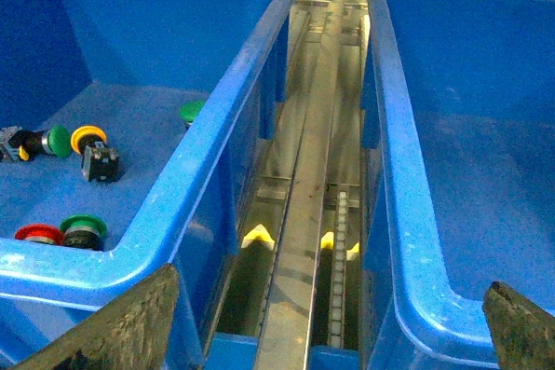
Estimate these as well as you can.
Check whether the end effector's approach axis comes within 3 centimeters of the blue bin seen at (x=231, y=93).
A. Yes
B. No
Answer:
B
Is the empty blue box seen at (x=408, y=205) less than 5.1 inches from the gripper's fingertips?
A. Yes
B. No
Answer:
A
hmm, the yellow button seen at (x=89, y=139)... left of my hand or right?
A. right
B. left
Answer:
B
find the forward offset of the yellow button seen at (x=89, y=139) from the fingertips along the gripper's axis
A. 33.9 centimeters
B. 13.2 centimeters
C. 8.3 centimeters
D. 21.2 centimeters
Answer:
A
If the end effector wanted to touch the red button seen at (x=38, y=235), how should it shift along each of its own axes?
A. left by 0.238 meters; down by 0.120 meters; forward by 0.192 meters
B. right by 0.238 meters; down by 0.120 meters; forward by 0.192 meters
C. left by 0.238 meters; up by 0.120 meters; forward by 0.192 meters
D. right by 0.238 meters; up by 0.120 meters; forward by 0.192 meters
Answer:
A
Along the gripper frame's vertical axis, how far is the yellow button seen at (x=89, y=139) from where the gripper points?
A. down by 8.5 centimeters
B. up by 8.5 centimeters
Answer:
A
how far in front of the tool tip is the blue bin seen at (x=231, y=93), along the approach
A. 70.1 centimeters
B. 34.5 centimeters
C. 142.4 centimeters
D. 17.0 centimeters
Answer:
D
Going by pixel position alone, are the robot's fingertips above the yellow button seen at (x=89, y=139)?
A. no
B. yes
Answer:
A
